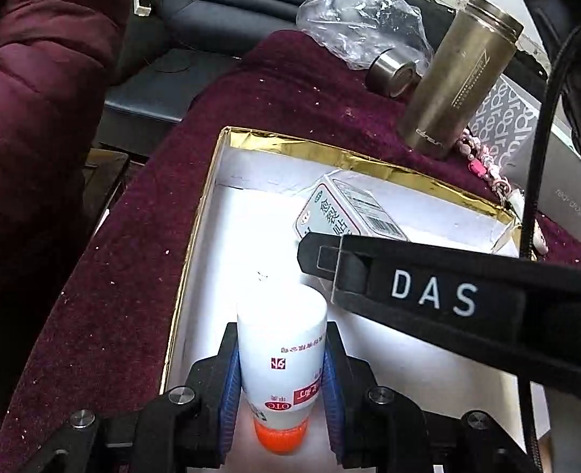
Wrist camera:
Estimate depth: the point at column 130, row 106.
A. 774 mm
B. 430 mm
A.
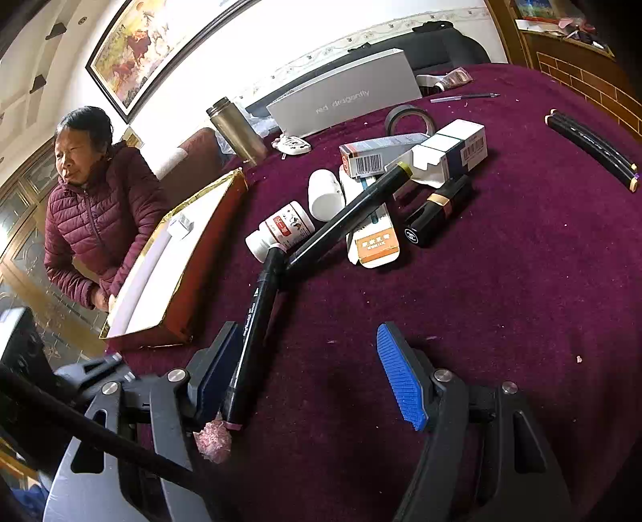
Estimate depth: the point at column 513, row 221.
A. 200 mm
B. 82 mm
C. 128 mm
C.
